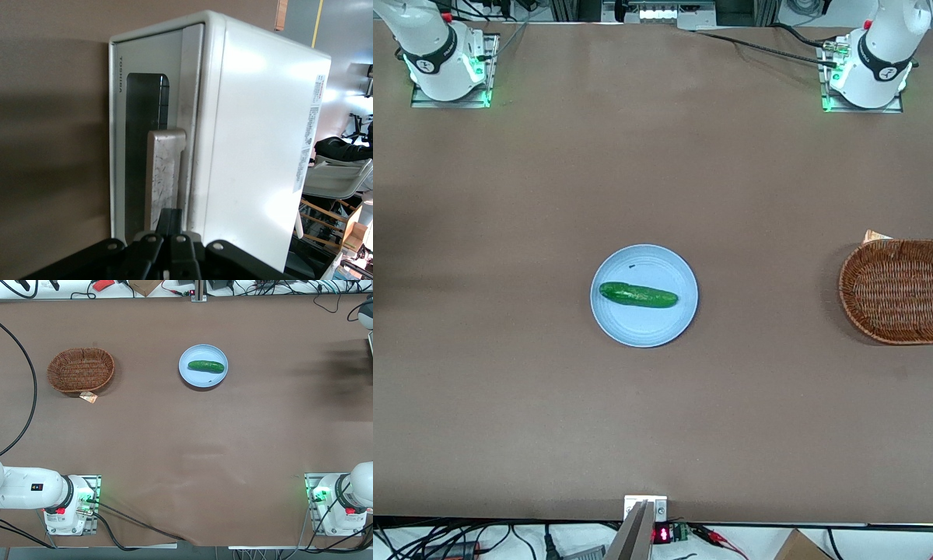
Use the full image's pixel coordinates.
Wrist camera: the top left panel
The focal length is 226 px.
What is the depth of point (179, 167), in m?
0.17
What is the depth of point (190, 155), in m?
0.17
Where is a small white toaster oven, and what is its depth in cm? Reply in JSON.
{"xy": [257, 134], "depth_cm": 20.0}
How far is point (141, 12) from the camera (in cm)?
31.7
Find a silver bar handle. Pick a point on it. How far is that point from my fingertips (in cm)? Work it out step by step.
Where the fingertips would meet: at (174, 217), depth ≈ 15.5 cm
Silver bar handle: at (166, 169), depth ≈ 16.7 cm
Ahead = object depth - fingertip depth = 16.7 - 15.5 = 1.2 cm
Right of the fingertips ≈ -0.8 cm
Down from the fingertips ≈ -3.2 cm
Total distance = sqrt(ahead^2 + right^2 + down^2) = sqrt(1.2^2 + (-0.8)^2 + (-3.2)^2) = 3.5 cm
